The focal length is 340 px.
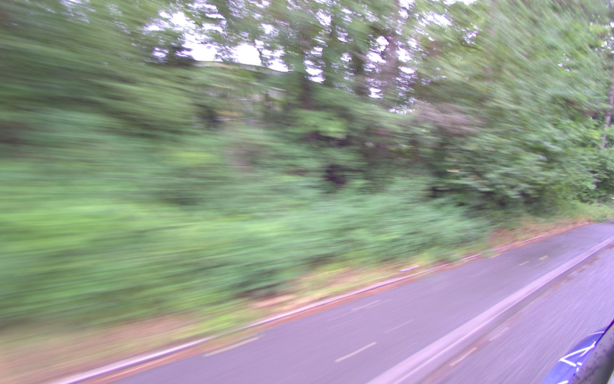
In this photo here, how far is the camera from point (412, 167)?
8382 millimetres

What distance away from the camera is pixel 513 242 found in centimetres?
864

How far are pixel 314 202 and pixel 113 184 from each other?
402 centimetres

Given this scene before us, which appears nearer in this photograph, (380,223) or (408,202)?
(380,223)

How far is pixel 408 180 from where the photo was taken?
7265mm

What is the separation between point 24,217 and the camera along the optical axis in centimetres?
290

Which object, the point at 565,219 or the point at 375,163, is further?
the point at 565,219

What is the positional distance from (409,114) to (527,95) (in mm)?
2662

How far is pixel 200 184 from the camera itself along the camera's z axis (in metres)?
5.49

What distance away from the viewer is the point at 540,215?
1251 cm

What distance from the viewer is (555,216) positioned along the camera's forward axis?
13070 mm

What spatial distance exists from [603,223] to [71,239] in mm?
17521

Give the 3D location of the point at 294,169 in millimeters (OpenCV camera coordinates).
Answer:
(-284, -509, 7922)

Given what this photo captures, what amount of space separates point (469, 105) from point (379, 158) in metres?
3.43

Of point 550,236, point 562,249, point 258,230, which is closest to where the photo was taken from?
point 258,230

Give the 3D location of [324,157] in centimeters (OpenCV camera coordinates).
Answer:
(42, -79, 820)

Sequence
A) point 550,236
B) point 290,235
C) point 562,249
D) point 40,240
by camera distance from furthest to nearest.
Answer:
1. point 550,236
2. point 562,249
3. point 290,235
4. point 40,240

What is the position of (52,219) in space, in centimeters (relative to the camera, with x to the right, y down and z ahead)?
(-233, 24, 307)

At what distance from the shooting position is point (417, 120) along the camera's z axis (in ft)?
26.4

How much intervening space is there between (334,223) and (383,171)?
13.1 ft

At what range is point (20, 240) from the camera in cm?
276

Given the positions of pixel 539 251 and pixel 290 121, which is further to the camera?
pixel 290 121

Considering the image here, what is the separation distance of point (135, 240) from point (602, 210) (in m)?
19.7
